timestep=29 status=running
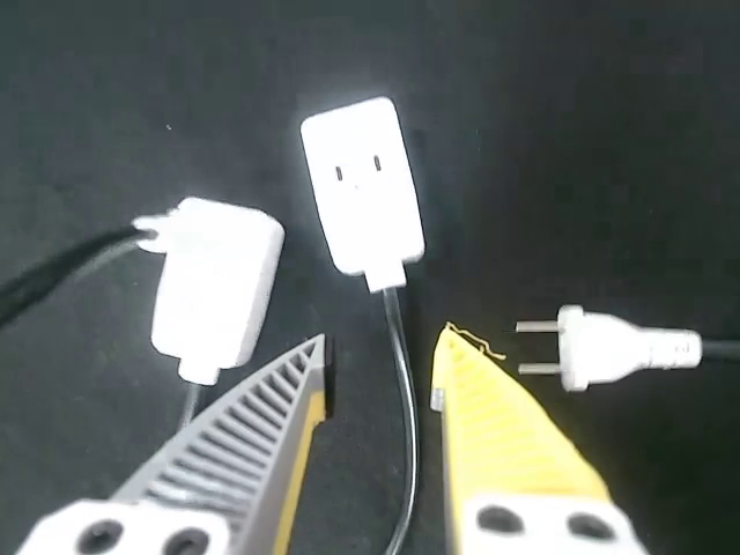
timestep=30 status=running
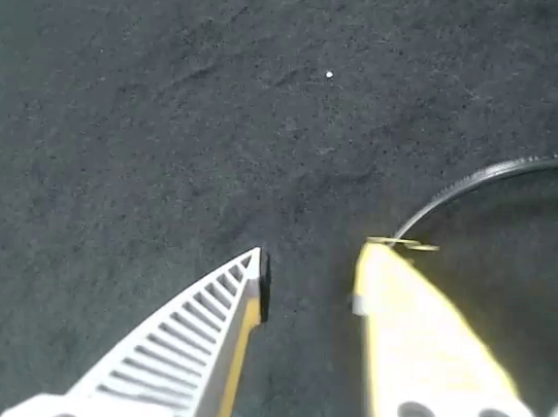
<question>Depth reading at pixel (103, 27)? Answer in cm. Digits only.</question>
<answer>19.5</answer>
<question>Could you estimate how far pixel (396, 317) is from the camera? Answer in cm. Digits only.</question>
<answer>9.9</answer>
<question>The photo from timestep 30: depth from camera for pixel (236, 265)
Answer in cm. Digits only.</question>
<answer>11.8</answer>
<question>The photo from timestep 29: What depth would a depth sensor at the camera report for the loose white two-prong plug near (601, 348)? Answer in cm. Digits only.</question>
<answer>16.7</answer>
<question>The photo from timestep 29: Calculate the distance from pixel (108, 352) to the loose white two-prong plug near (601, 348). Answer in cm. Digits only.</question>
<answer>16.2</answer>
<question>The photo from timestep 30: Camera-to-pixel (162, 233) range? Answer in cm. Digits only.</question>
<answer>16.8</answer>
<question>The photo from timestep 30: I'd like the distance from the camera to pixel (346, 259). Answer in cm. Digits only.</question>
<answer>14.8</answer>
